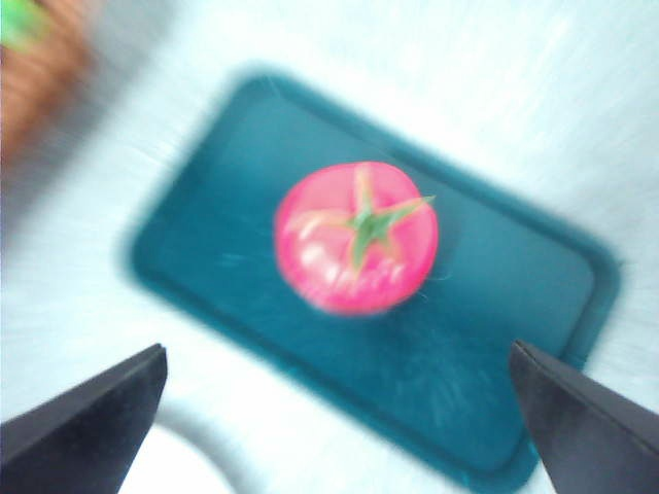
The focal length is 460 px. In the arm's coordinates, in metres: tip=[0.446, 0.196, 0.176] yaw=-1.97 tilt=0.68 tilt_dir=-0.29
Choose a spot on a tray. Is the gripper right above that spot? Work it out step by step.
Tray: at (494, 309)
Spot straight below the gripper: (358, 376)
Error right in the picture ≈ 0.076 m
Error up in the picture ≈ 0.038 m
Picture right, in the arm's axes = (cos(yaw), sin(yaw)) = (cos(-1.97), sin(-1.97)) = (-0.389, -0.921)
Picture up, in the arm's axes = (-sin(yaw), cos(yaw)) = (0.921, -0.389)
Move = error right * picture right + error up * picture up = 0.076 * (-0.389, -0.921) + 0.038 * (0.921, -0.389) = (0.005, -0.085) m
Target = tip + move = (0.446, 0.196) + (0.005, -0.085) = (0.451, 0.111) m
Distance to move = sqrt(0.005^2 + (-0.085)^2) = 0.085 m
Lined up (within 0.02 m)? 0.085 >= 0.02, so no
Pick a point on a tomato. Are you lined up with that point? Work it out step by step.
Tomato: at (356, 238)
Spot straight below the gripper: (358, 376)
Error right in the picture ≈ 0.001 m
Error up in the picture ≈ 0.057 m
Picture right, in the arm's axes = (cos(yaw), sin(yaw)) = (cos(-1.97), sin(-1.97)) = (-0.389, -0.921)
Picture up, in the arm's axes = (-sin(yaw), cos(yaw)) = (0.921, -0.389)
Move = error right * picture right + error up * picture up = 0.001 * (-0.389, -0.921) + 0.057 * (0.921, -0.389) = (0.052, -0.023) m
Target = tip + move = (0.446, 0.196) + (0.052, -0.023) = (0.498, 0.173) m
Distance to move = sqrt(0.052^2 + (-0.023)^2) = 0.057 m
Lined up (within 0.02 m)? 0.057 >= 0.02, so no
